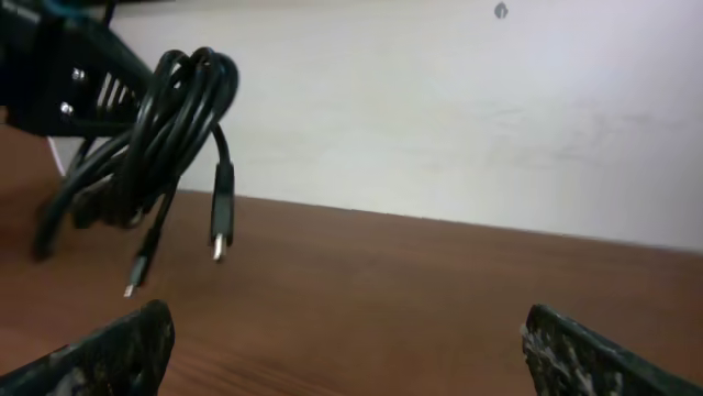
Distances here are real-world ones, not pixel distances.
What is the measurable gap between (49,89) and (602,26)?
597 mm

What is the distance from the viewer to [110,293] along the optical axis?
0.45 metres

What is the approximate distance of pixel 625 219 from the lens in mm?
539

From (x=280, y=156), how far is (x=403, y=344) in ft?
1.48

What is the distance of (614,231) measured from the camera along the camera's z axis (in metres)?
0.55

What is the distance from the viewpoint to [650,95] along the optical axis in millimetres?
479

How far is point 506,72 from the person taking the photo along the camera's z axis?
52.6cm

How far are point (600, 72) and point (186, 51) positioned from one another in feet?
2.31

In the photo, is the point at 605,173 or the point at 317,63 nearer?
the point at 605,173

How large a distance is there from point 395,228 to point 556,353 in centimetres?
53.1

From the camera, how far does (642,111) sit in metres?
0.49

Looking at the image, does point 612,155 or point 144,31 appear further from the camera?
point 144,31

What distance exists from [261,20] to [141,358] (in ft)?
2.13

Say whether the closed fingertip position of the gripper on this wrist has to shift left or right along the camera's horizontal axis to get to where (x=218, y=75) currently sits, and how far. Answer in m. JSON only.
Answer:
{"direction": "left", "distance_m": 0.060}

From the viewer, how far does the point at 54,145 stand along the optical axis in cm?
91.9

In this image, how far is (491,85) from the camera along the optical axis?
538 mm

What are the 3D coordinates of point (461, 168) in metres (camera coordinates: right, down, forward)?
(0.189, -0.046, 0.595)

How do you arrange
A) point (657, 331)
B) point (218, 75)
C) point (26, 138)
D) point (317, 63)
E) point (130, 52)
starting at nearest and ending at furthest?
1. point (218, 75)
2. point (130, 52)
3. point (657, 331)
4. point (317, 63)
5. point (26, 138)

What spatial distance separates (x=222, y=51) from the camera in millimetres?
666

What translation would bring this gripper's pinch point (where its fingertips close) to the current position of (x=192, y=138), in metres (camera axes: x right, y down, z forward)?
(-0.069, -0.061, 0.063)

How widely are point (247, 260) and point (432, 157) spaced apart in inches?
13.39

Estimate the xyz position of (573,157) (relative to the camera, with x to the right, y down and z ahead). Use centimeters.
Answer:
(34.0, -5.8, 53.4)

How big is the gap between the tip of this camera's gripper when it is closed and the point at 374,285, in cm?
37.7

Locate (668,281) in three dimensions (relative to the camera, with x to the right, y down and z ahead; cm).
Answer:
(41.2, 10.9, 45.6)

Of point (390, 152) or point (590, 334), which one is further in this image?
point (390, 152)

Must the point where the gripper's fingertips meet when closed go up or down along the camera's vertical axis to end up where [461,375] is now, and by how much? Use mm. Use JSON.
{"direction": "down", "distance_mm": 131}

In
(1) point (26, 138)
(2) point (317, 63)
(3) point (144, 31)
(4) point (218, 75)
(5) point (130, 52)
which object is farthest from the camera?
(1) point (26, 138)
